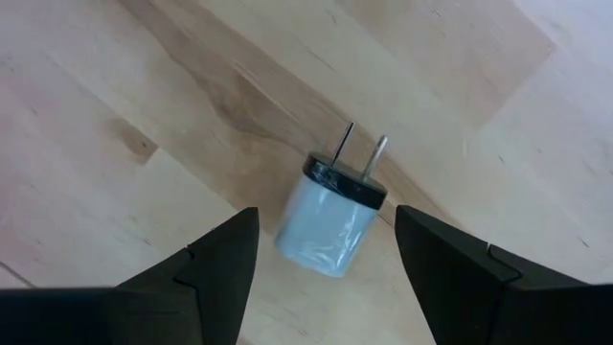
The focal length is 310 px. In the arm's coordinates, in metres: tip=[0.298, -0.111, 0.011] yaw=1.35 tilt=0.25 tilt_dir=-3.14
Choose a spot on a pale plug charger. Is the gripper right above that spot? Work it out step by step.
Pale plug charger: pixel (329, 220)
Going straight down, the gripper lands at: (335, 222)
Gap right in the image: about -0.001 m
Gap up in the image: about 0.002 m
Image right, in the arm's axes = (cos(yaw), sin(yaw)) = (cos(1.35), sin(1.35)) = (0.219, 0.976)
Image up, in the arm's axes = (-sin(yaw), cos(yaw)) = (-0.976, 0.219)
Move = gap right * image right + gap up * image up = -0.001 * (0.219, 0.976) + 0.002 * (-0.976, 0.219) = (-0.002, -0.001) m
New position = tip + move = (0.298, -0.111) + (-0.002, -0.001) = (0.296, -0.112) m
Distance to move = sqrt((-0.002)^2 + (-0.001)^2) = 0.002 m
Lined up (within 0.02 m)? 0.002 < 0.02, so yes
